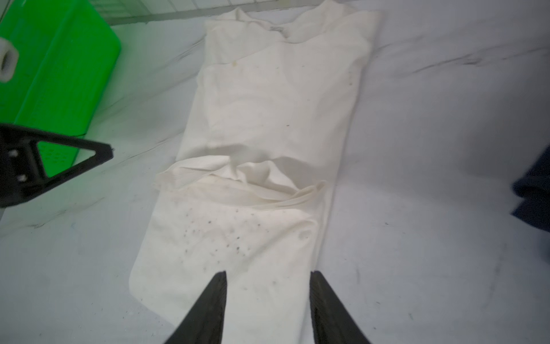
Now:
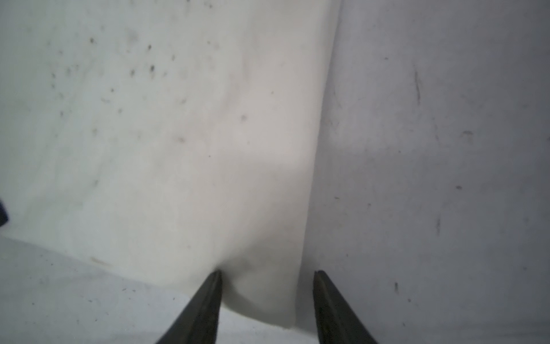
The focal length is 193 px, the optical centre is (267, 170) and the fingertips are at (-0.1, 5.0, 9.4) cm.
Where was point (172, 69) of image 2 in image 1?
[247, 253]
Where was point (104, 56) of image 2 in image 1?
[215, 233]
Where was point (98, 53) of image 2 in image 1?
[212, 229]
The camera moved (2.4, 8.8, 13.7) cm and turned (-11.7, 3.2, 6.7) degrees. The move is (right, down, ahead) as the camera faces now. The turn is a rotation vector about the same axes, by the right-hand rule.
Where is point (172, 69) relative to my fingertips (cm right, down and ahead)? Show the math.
In image 1: (247, 253)
Lens distortion: small, but non-square pixels can throw off triangulation
Depth ≈ 9.6 cm
Right of the camera ≈ -4.7 cm
Down from the camera ≈ -4.7 cm
Offset = (right, down, depth) - fingertips = (-4.7, -4.7, 9.6) - (-0.1, 5.0, 9.4) = (-4.6, -9.7, 0.2) cm
Between the fingers? no
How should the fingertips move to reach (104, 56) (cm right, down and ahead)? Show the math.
In image 1: (215, 233)
Lens distortion: small, but non-square pixels can throw off triangulation
Depth ≈ 10.7 cm
Right of the camera ≈ -9.1 cm
Down from the camera ≈ -5.9 cm
Offset = (right, down, depth) - fingertips = (-9.1, -5.9, 10.7) - (-0.1, 5.0, 9.4) = (-9.0, -10.9, 1.3) cm
Between the fingers? no
